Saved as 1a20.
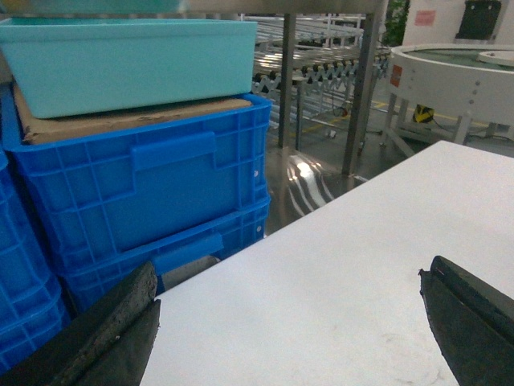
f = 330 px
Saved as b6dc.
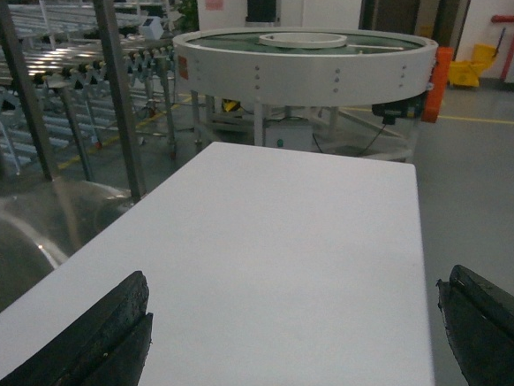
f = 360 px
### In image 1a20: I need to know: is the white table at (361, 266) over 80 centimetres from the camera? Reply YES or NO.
NO

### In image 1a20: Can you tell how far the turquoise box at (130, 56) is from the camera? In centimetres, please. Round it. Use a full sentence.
The range from the camera to the turquoise box at (130, 56) is 40 centimetres.

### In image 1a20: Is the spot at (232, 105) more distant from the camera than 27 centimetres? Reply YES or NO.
YES

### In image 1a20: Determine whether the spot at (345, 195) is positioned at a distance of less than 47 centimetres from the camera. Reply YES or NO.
NO

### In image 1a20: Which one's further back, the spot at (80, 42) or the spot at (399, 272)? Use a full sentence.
Depth comparison of the spot at (80, 42) and the spot at (399, 272): the farther is the spot at (399, 272).

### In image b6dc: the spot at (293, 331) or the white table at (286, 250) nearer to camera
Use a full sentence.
Between the spot at (293, 331) and the white table at (286, 250), the one that comes first in depth is the spot at (293, 331).

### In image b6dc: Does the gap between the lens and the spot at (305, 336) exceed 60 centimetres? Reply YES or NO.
NO

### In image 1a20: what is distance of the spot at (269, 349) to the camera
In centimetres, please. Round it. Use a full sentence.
The z-distance from the camera to the spot at (269, 349) is 35 centimetres.

